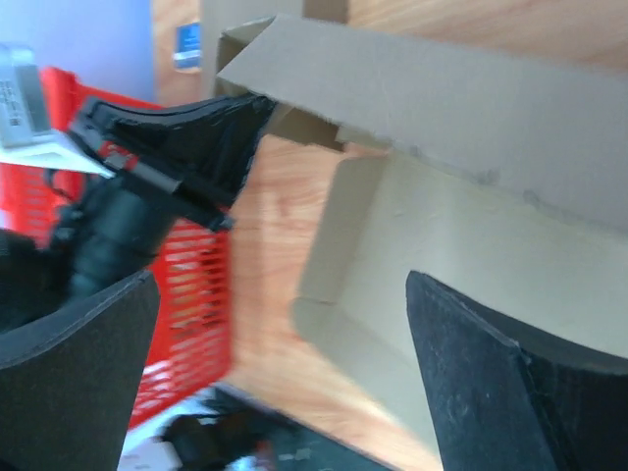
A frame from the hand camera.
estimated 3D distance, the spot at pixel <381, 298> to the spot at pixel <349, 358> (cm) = 8.8
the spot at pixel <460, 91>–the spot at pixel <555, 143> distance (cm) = 4.5
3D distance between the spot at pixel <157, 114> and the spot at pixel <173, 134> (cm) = 1.7
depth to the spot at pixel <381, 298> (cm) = 45.1
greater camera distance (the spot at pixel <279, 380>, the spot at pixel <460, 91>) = spot at pixel <279, 380>
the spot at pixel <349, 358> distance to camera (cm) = 48.7
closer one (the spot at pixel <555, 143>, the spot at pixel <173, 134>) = spot at pixel <555, 143>
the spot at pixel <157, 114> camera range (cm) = 23.9
